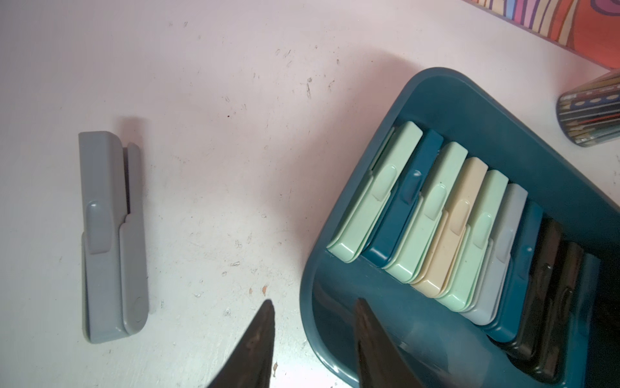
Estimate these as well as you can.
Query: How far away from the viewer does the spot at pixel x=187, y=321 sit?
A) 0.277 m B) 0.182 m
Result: B)
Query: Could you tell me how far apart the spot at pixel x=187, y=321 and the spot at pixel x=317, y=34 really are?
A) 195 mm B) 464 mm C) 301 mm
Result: C)
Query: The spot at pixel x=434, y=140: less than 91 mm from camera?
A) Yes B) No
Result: B)
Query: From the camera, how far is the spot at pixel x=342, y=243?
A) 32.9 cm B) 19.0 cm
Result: B)
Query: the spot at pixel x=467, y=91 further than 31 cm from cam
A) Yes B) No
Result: B)
